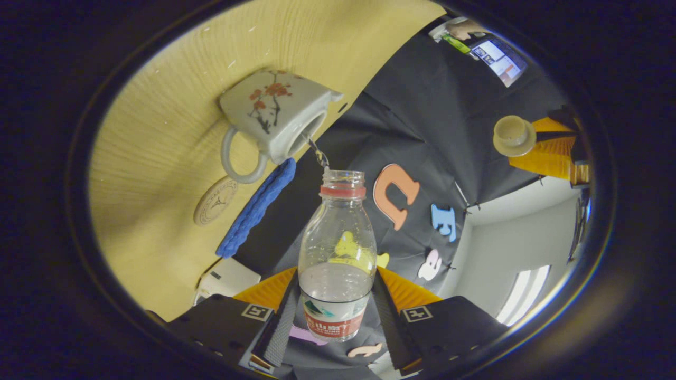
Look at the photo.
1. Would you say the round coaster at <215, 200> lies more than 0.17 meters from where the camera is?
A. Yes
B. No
A. Yes
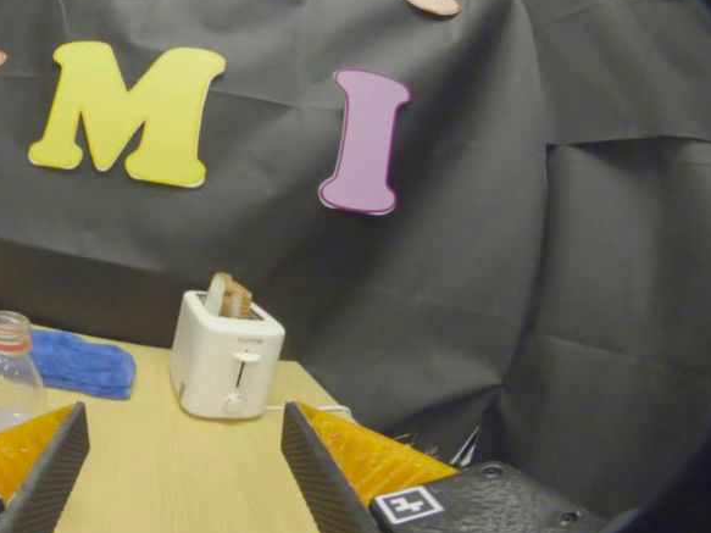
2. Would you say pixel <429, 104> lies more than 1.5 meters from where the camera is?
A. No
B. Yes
A. No
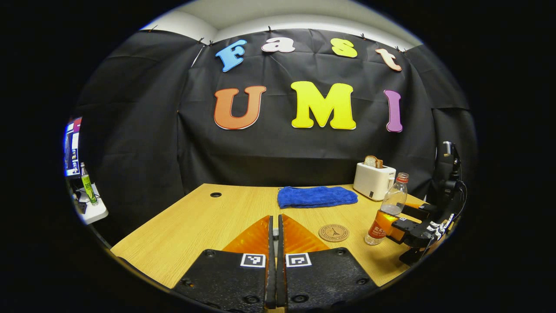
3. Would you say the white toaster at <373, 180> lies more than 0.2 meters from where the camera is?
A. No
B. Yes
B. Yes
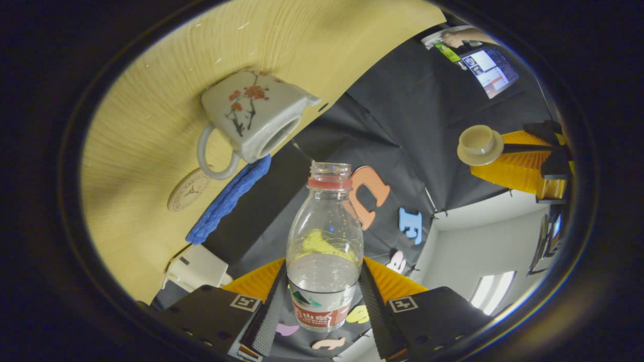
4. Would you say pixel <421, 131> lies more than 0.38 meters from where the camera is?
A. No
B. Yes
B. Yes
